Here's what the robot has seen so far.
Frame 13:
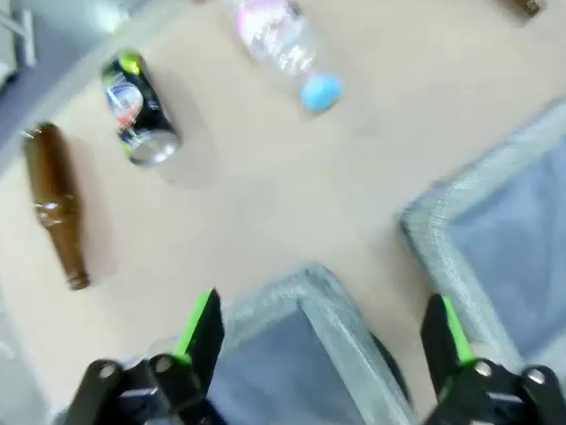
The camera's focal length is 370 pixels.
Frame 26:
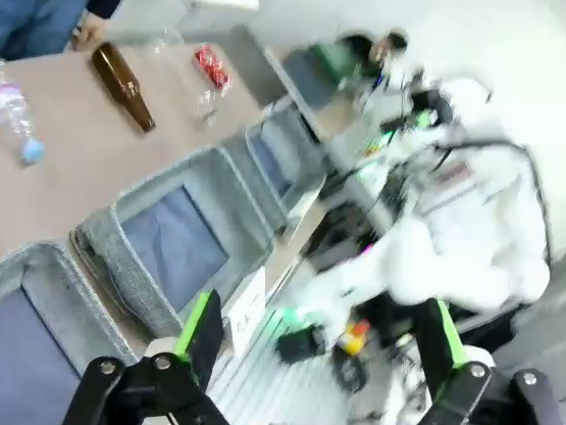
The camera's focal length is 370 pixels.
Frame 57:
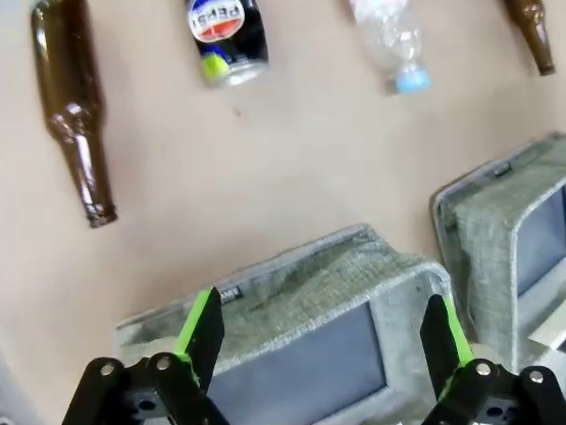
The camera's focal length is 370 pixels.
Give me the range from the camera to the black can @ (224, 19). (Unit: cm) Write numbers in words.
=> twenty-six centimetres
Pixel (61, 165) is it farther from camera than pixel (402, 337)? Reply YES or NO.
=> NO
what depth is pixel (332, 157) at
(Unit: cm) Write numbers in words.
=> thirty-five centimetres
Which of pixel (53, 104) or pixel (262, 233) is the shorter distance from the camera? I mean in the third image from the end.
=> pixel (262, 233)
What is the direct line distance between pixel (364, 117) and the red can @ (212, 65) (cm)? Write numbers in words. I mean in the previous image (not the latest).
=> one hundred ninety-one centimetres
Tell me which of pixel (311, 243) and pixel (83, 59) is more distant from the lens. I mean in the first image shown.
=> pixel (83, 59)
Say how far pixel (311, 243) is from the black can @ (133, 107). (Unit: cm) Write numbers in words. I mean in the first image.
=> twenty-one centimetres
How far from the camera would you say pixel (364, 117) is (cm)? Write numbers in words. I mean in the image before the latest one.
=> two hundred fifty-eight centimetres
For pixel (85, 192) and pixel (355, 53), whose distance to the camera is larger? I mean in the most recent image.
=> pixel (355, 53)
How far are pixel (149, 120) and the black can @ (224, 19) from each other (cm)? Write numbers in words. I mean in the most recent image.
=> eleven centimetres
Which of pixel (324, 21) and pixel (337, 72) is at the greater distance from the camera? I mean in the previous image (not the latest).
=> pixel (324, 21)
